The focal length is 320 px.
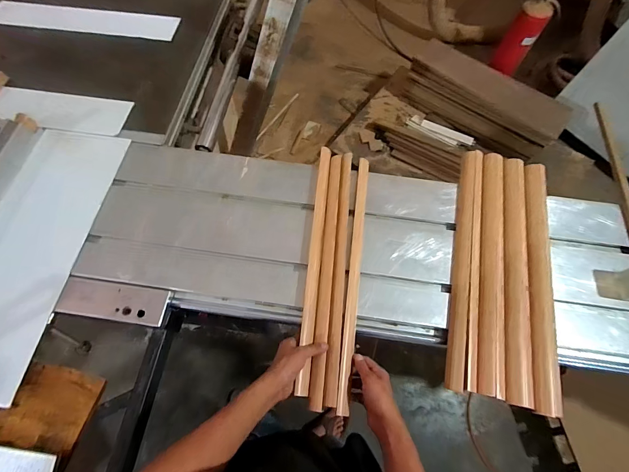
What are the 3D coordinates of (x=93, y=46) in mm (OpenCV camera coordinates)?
(-657, -561, 952)

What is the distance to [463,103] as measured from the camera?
1.718 metres

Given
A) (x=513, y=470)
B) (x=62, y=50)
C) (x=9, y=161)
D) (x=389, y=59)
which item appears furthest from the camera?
(x=389, y=59)

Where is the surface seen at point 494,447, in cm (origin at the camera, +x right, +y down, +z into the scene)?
(71.6, 84.2, 127.5)

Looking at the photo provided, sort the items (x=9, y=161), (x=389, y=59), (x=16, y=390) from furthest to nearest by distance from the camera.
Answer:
(x=389, y=59), (x=9, y=161), (x=16, y=390)

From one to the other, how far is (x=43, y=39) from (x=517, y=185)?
140.6 centimetres

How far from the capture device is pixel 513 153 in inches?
65.41

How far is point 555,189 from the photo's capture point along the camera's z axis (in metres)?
1.767

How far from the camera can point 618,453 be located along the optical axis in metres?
1.265

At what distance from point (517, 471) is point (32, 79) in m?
2.117

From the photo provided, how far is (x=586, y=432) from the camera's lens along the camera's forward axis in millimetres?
1372

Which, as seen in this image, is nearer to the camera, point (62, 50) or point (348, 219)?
point (348, 219)

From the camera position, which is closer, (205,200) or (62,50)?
(205,200)

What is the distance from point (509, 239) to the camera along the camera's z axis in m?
0.715

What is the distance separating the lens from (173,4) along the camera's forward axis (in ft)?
4.141

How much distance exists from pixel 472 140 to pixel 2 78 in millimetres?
1900

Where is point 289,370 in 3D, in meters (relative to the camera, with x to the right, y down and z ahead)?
(-0.043, 0.229, 0.547)

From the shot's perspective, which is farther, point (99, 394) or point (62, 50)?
point (62, 50)

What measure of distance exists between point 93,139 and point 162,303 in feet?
1.575

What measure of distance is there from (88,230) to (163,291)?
0.235 meters

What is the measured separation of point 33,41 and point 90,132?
438 mm

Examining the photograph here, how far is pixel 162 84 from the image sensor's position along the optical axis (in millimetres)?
889

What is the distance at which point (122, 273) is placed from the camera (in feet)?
2.201
